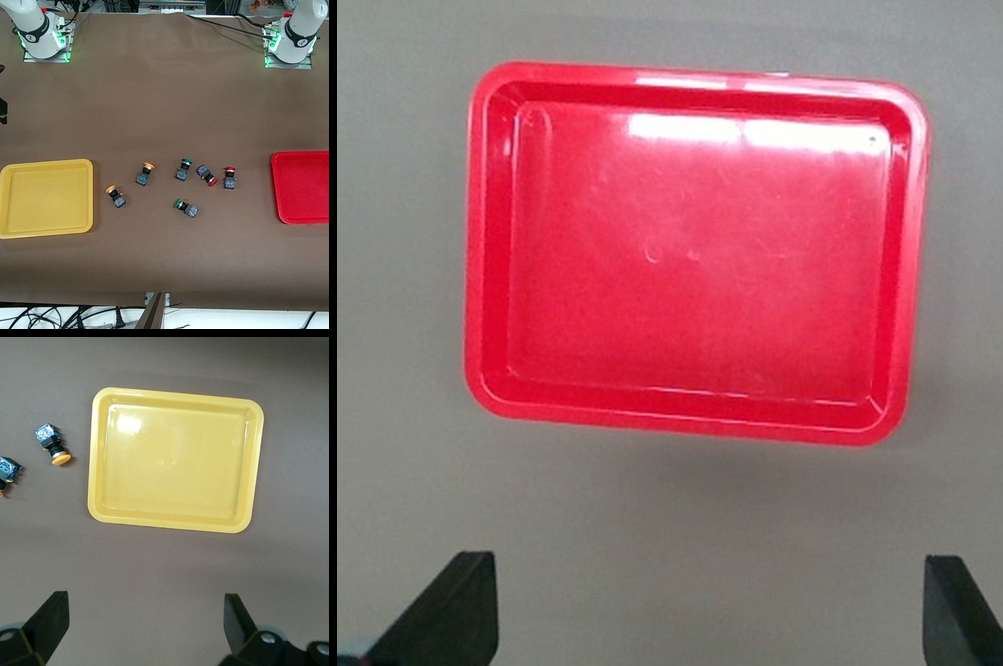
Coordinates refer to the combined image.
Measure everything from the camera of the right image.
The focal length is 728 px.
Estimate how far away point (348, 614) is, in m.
0.621
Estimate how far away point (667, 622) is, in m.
0.604
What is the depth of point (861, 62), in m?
0.529
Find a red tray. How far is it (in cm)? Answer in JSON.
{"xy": [696, 251], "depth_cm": 55.5}
